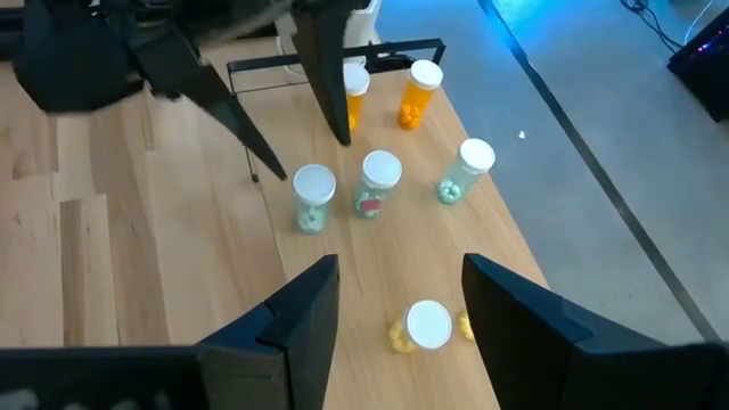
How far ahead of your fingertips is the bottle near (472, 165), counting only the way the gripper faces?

16.2 cm.

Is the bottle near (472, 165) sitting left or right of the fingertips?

Right.

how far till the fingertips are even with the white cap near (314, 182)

12.8 cm.

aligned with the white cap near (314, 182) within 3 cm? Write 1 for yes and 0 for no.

0

